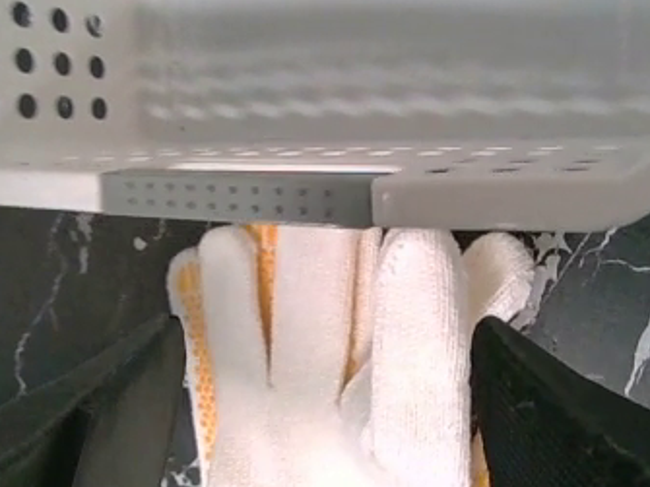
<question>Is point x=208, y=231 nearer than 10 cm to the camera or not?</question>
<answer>no</answer>
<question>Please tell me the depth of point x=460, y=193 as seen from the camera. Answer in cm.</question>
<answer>The range from the camera to point x=460, y=193 is 15.8 cm.</answer>
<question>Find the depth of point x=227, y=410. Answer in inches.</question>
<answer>The camera is separated from point x=227, y=410 by 11.1 in.</answer>
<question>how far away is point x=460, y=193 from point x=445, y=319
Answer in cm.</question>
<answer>Measured in 3D, the distance from point x=445, y=319 to point x=460, y=193 is 6.5 cm.</answer>
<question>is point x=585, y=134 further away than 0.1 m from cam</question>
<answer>yes</answer>
